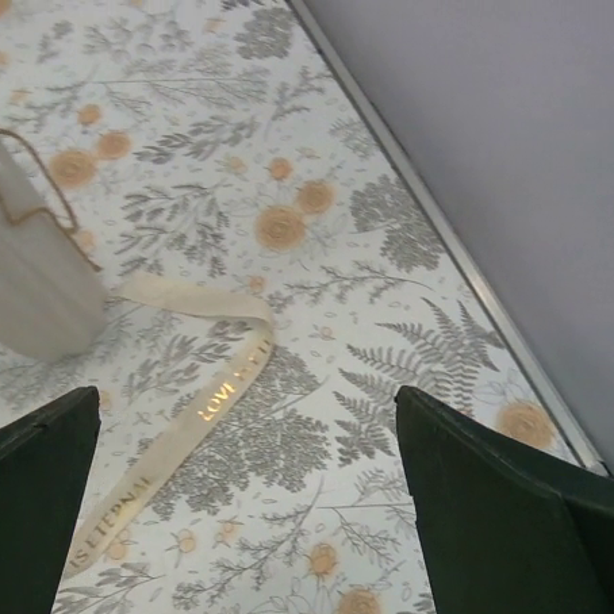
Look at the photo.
Operator: If the robot's other arm moved the white vase at pixel [16, 280] into line with this gripper, toward which side of the image would it move it?
(a) right
(b) left
Robot: (a) right
Operator: The direction from the beige ribbon at pixel [215, 399] to the white vase at pixel [16, 280] in the image: down or up?
(a) up
(b) down
Robot: (a) up
Operator: In the picture, would the beige ribbon at pixel [215, 399] be moved right or left to get to the white vase at pixel [16, 280]?
(a) left
(b) right
Robot: (a) left
